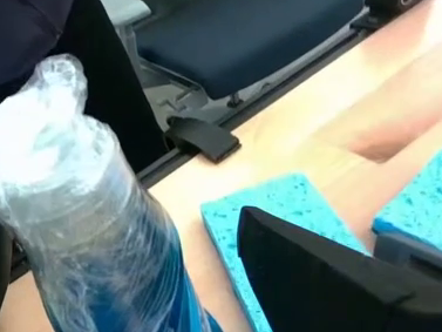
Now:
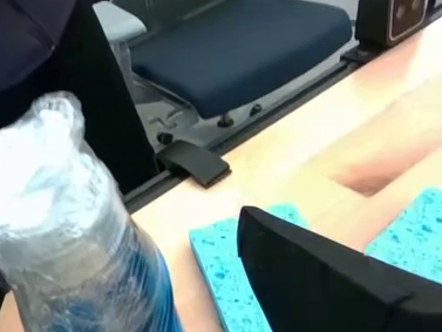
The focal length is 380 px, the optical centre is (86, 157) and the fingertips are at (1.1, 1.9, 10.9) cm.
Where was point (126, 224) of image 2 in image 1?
[133, 185]
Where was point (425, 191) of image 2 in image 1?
[438, 154]
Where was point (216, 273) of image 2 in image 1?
[228, 245]
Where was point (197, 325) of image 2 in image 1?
[211, 294]
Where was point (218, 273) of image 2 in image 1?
[231, 245]
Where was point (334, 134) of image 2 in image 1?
[345, 102]
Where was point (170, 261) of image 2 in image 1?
[182, 232]
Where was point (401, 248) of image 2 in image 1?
[415, 211]
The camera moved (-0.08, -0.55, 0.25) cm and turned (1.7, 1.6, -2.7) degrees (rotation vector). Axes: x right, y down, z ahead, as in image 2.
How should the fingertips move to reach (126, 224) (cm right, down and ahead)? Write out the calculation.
Same point in image 1: (133, 185)
Lens distortion: small
With the camera's turn undone = (133, 185) rotated by (-1.7, -1.6, 2.7) degrees = (121, 198)
Shift in y = 198 - 224 = -26 px
Pixels from centre = 198 - 157 = 41 px
Depth = (focal length × move down - pixels from centre × move ahead) / shift = (380 × (-0.55) - 41 × 0.25) / (-26) = (-209 - 10.25) / (-26) = -219.25 / (-26) = 8.4 cm
Right of the camera = (x - centre x) × depth / focal length = (126 - 86) × 8.4 / 380 = 0.9 cm
Down from the camera = (y - centre y) × depth / focal length = (224 - 157) × 8.4 / 380 = 1.5 cm
From the fingertips = (right, down, depth) - fingertips = (0.9, 1.5, 8.4) - (1.1, 1.9, 10.9) = (-0.2, -0.4, -2.5) cm
Between the fingers? maybe
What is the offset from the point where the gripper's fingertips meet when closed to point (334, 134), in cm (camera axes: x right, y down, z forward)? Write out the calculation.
Same point in image 1: (345, 102)
Lens distortion: small
With the camera's turn undone = (345, 102) rotated by (-1.7, -1.6, 2.7) degrees = (331, 126)
Shift in y = 126 - 134 = -8 px, too small to triangulate
Depth ≈ 26.4 cm
Right of the camera ≈ 17.5 cm
Down from the camera ≈ -1.6 cm
From the fingertips = (right, down, depth) - fingertips = (17.5, -1.6, 26.4) - (1.1, 1.9, 10.9) = (16.4, -3.5, 15.5) cm
Between the fingers? no
